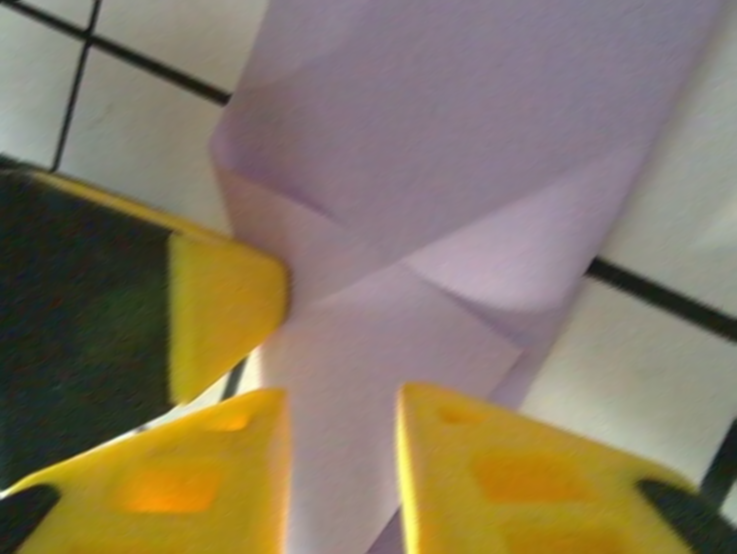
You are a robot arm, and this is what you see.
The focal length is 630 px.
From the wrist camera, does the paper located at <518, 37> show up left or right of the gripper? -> right
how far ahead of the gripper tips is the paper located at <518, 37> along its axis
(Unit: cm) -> 5.6 cm
